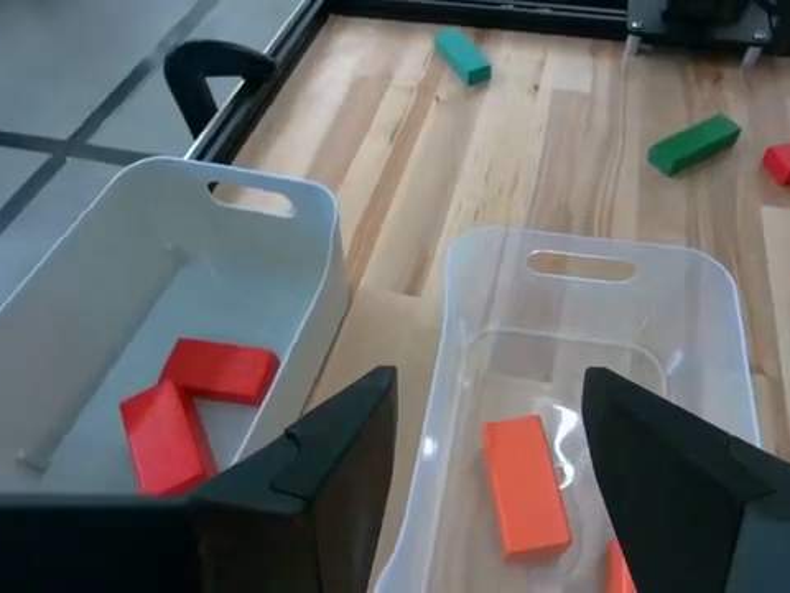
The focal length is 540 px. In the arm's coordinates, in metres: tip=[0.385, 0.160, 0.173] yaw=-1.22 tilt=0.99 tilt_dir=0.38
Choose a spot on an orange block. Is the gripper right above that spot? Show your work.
Orange block: at (530, 504)
Going straight down, the gripper lands at: (493, 567)
Offset right in the image ≈ 0.018 m
Offset up in the image ≈ 0.019 m
Image right, in the arm's axes = (cos(yaw), sin(yaw)) = (cos(-1.22), sin(-1.22)) = (0.344, -0.939)
Image up, in the arm's axes = (-sin(yaw), cos(yaw)) = (0.939, 0.344)
Move = offset right · image right + offset up · image up = 0.018 · (0.344, -0.939) + 0.019 · (0.939, 0.344) = (0.024, -0.010) m
Target = tip + move = (0.385, 0.160) + (0.024, -0.010) = (0.409, 0.150) m
Length of the move = √(0.024² + (-0.010)²) = 0.026 m
Lined up (within 0.02 m)? 0.026 ≥ 0.02, so no
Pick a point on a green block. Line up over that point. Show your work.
Green block: at (701, 140)
Going straight down, the gripper lands at: (493, 567)
Offset right in the image ≈ 0.175 m
Offset up in the image ≈ 0.292 m
Image right, in the arm's axes = (cos(yaw), sin(yaw)) = (cos(-1.22), sin(-1.22)) = (0.344, -0.939)
Image up, in the arm's axes = (-sin(yaw), cos(yaw)) = (0.939, 0.344)
Move = offset right · image right + offset up · image up = 0.175 · (0.344, -0.939) + 0.292 · (0.939, 0.344) = (0.334, -0.064) m
Target = tip + move = (0.385, 0.160) + (0.334, -0.064) = (0.719, 0.096) m
Length of the move = √(0.334² + (-0.064)²) = 0.340 m
Already lined up (within 0.02 m)? 0.340 ≥ 0.02, so no
